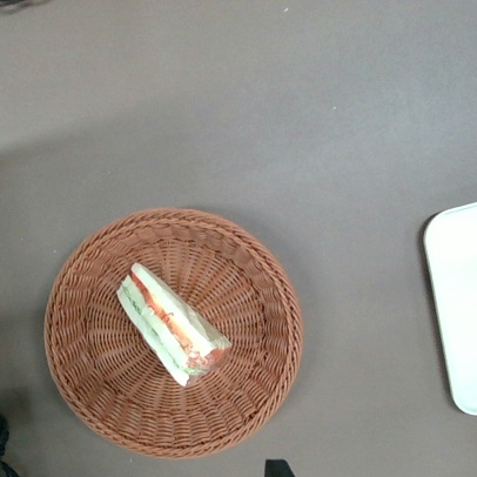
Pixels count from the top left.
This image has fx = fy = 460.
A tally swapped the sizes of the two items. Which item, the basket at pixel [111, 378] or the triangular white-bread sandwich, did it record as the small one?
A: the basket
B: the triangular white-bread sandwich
A

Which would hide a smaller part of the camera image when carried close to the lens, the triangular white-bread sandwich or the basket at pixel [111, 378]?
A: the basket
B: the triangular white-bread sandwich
B

